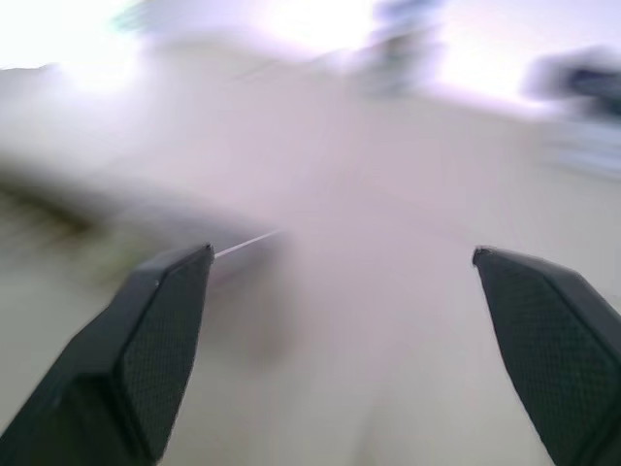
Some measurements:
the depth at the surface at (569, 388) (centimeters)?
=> 6.6 cm.
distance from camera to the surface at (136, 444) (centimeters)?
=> 6.2 cm.
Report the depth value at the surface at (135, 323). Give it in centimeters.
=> 6.2 cm.
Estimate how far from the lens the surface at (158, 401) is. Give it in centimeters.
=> 6.7 cm.
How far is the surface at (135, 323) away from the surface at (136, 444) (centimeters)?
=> 2.0 cm.
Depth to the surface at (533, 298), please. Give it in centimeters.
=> 7.6 cm.
